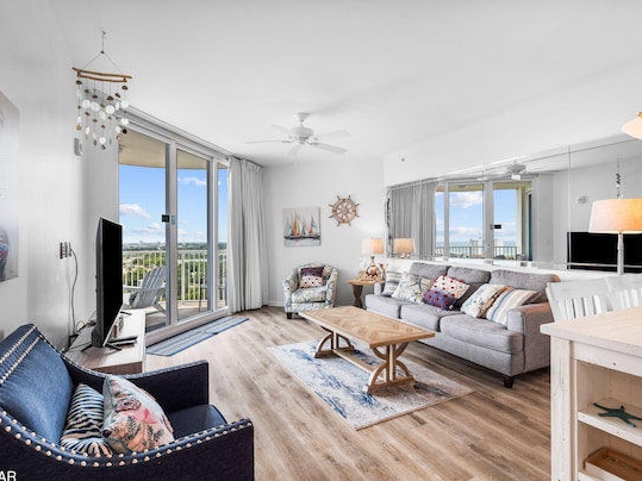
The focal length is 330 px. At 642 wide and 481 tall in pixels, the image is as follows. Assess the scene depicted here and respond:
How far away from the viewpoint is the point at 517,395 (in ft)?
8.70

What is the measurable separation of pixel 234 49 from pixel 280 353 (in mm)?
2851

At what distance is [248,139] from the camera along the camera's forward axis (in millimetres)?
4606

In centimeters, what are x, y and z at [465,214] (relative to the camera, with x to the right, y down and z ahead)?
(183, -32, 430)

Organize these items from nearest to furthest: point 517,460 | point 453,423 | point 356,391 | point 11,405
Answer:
point 11,405 < point 517,460 < point 453,423 < point 356,391

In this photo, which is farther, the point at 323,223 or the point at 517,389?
the point at 323,223

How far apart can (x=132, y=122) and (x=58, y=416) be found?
3.42 m

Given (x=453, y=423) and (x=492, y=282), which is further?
(x=492, y=282)

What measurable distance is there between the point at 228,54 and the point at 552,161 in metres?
3.09

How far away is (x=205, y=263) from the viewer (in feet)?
16.7

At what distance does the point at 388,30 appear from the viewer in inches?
86.7

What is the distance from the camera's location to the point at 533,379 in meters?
2.97

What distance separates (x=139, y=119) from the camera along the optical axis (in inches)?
146

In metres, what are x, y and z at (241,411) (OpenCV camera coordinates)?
(-0.58, 1.24, 2.39)

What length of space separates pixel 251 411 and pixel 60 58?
2721 millimetres

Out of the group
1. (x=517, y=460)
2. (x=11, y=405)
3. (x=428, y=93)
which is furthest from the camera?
(x=428, y=93)

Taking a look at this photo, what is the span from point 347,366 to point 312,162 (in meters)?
3.91

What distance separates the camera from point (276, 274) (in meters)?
6.12

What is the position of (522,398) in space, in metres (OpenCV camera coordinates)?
(1.56, 1.23, 2.61)

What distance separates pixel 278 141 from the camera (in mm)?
4312

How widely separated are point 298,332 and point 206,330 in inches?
49.8

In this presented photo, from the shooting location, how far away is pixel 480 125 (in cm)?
401

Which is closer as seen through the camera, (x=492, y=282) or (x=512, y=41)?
(x=512, y=41)
